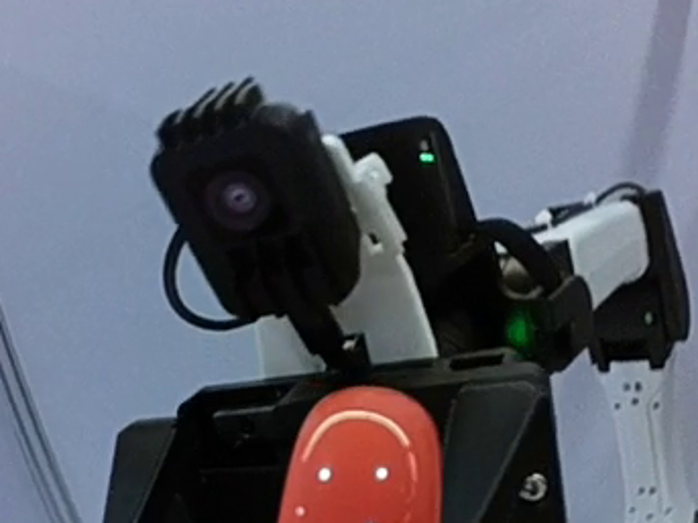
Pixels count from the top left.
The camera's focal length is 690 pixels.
Input: Is the separation between the surface at column 224, row 131 and the camera under 25 cm?
Options: Yes | No
Output: Yes
Input: Q: distance between the surface at column 224, row 131 and the surface at column 204, row 176?
Output: 1.1 cm
Input: Can you tell how far the surface at column 224, row 430 is from the camera?
Options: 6.7 cm | 19.2 cm | 11.3 cm | 32.5 cm
Output: 19.2 cm
